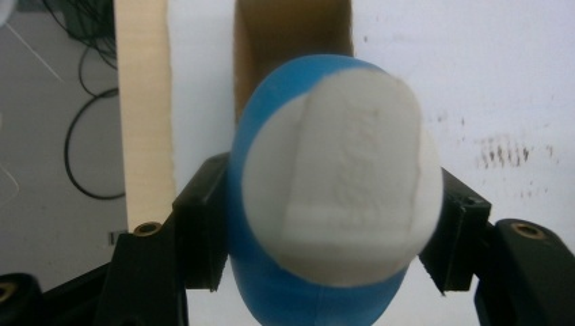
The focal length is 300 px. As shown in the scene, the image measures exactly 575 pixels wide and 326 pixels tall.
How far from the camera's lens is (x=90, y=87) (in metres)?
1.126

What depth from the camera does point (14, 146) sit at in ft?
3.748

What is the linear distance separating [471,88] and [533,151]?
4.69 inches

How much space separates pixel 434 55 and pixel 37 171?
1397 millimetres

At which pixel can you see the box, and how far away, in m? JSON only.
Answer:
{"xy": [292, 41], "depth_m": 0.340}

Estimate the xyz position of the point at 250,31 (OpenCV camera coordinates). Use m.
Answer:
(-0.040, -0.138, 0.310)

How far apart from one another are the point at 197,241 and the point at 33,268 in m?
1.486

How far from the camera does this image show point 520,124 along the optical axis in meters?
0.397

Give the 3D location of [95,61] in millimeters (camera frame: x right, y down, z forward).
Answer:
(-739, -390, 1123)

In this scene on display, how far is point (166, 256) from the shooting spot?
2.45 inches

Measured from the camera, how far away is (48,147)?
1.134 meters

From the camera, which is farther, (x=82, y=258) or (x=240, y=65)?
(x=82, y=258)

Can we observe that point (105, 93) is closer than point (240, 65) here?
No

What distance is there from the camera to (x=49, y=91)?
1.138 m

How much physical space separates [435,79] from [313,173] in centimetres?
40.9

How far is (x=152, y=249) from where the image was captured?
0.211ft

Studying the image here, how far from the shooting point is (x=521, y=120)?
1.302ft

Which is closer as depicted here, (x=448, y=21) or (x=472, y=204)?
(x=472, y=204)

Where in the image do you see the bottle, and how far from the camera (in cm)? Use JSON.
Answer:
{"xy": [332, 197], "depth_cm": 6.2}
